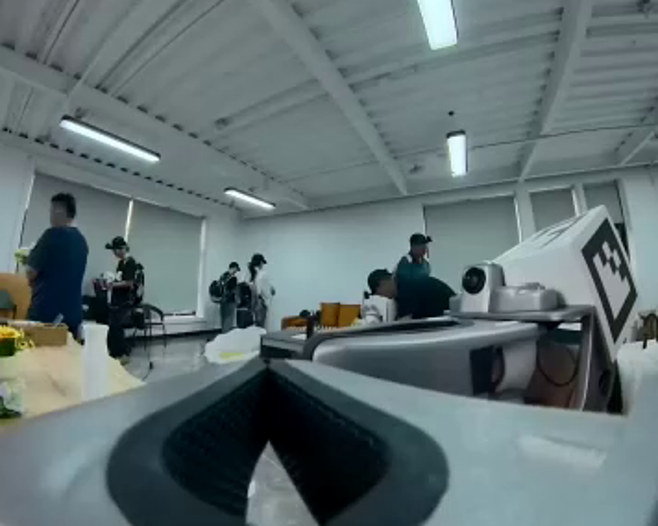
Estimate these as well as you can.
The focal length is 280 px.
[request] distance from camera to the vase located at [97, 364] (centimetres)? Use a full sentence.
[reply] The camera sees the vase located at [97, 364] at a depth of 62 centimeters.
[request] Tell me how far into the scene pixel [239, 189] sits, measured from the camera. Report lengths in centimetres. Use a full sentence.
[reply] Seen from the camera, pixel [239, 189] lies at a depth of 439 centimeters.
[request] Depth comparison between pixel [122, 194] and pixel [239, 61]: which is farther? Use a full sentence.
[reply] Of pixel [122, 194] and pixel [239, 61], the camera is farther from pixel [122, 194].
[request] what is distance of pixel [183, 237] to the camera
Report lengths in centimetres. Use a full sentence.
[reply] Along the camera's viewing axis, pixel [183, 237] is 488 centimeters out.
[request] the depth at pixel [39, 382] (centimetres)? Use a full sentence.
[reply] The distance between the camera and pixel [39, 382] comes out to 60 centimeters.
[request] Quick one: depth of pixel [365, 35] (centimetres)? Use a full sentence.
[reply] In this image, the depth of pixel [365, 35] is roughly 169 centimeters.
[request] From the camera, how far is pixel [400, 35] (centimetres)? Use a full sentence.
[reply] Pixel [400, 35] appears at a camera distance of 170 centimeters.
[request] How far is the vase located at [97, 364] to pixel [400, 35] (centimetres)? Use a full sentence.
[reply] The vase located at [97, 364] and pixel [400, 35] sit about 257 centimeters from each other.
